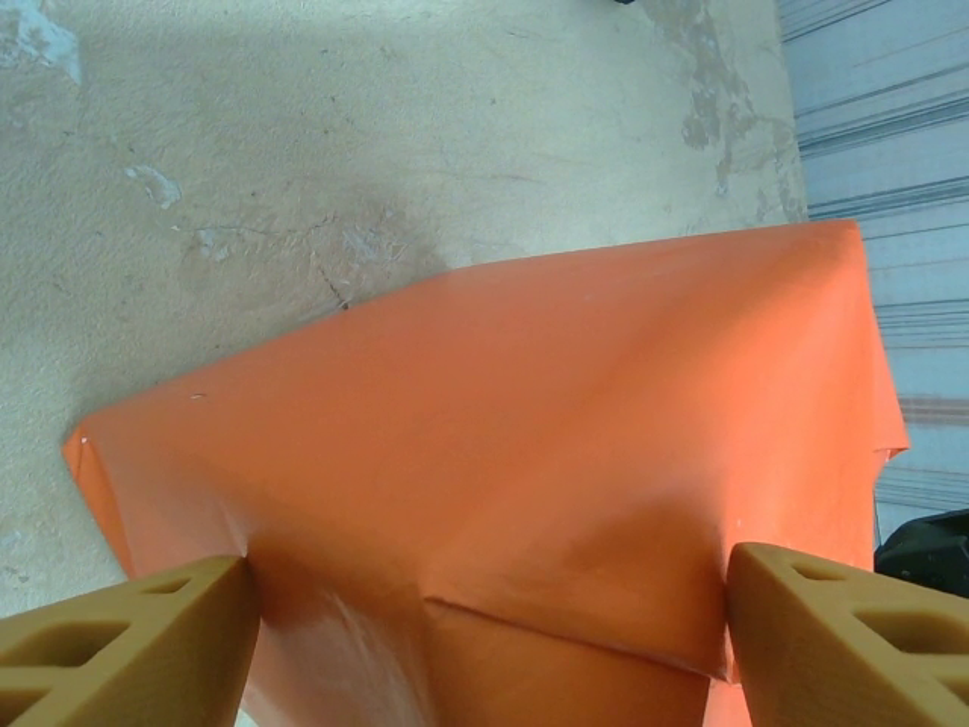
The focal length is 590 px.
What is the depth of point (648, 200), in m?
0.362
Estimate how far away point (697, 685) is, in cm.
8.5
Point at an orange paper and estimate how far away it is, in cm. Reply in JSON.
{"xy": [486, 480], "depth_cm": 7.5}
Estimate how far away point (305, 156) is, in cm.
20.7
